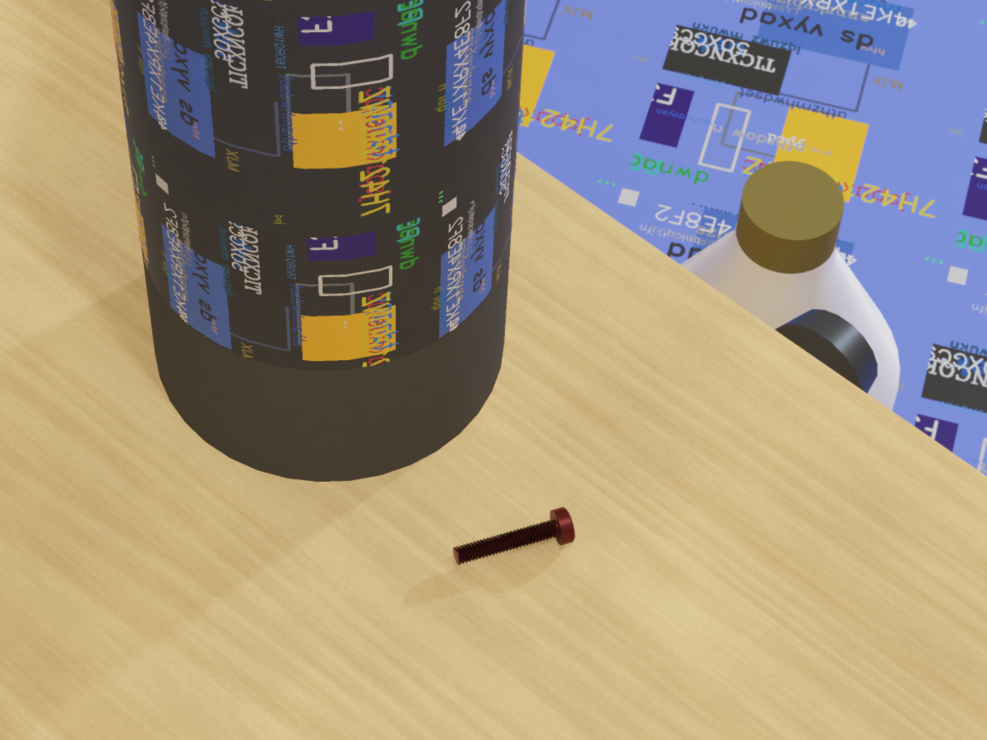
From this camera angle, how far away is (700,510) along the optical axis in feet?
1.746

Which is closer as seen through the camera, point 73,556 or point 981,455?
point 73,556

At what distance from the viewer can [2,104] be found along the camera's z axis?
1.939 ft

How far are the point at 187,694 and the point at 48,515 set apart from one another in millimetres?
52

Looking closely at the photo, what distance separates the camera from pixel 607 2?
47.92 inches

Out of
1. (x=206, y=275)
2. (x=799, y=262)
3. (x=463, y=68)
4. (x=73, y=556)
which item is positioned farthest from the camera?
(x=799, y=262)

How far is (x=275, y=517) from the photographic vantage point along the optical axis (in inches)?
20.77

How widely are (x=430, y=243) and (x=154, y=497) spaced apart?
92mm

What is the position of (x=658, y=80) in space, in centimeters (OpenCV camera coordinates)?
(7.7, -13.5, 118.9)

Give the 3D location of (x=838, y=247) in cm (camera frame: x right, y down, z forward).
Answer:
(15.3, -5.5, 113.5)

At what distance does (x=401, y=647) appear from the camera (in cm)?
51.1

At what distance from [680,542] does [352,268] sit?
10.0 centimetres

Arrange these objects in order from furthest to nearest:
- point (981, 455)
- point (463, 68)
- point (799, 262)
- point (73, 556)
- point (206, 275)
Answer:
point (981, 455), point (799, 262), point (73, 556), point (206, 275), point (463, 68)

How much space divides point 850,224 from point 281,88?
0.735 m

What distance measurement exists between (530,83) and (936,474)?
0.669m

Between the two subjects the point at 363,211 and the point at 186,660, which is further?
the point at 186,660

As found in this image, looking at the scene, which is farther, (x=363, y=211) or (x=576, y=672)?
(x=576, y=672)

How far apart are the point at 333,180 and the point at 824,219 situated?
0.313 m

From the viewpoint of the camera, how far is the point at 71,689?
0.503 meters

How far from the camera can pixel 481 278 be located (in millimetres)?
504

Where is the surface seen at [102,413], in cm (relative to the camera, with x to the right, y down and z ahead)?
(-8.3, 0.9, 54.1)

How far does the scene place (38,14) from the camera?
608mm

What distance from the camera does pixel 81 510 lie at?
1.729 ft
